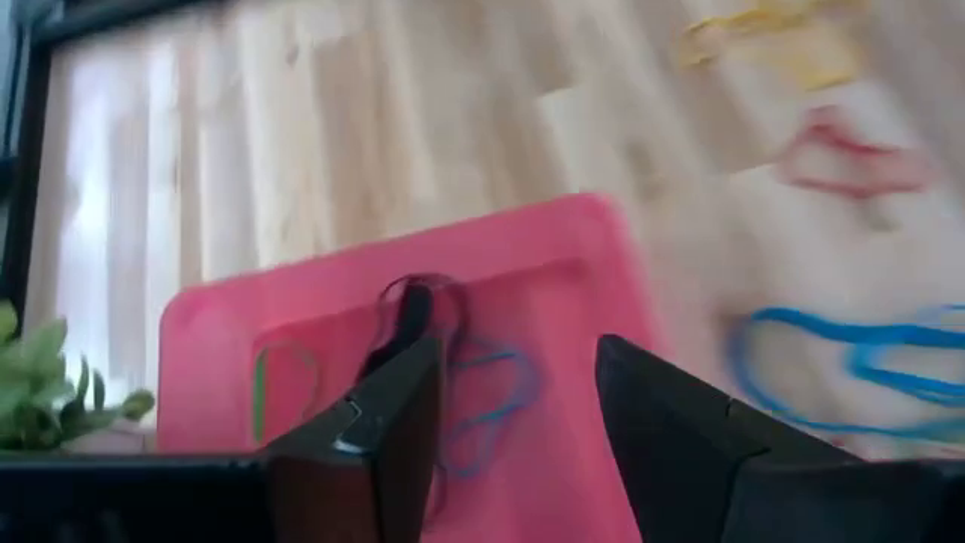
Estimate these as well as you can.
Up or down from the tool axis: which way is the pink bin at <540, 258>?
down
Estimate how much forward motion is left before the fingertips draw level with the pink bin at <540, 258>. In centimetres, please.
19.5
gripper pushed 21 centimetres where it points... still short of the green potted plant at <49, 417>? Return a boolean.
False
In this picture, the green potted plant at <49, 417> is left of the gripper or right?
left
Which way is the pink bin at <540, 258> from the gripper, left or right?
right
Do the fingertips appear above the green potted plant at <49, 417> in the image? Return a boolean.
True
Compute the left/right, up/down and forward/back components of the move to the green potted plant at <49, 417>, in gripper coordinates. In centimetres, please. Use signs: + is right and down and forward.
-21.1, 8.1, 8.9
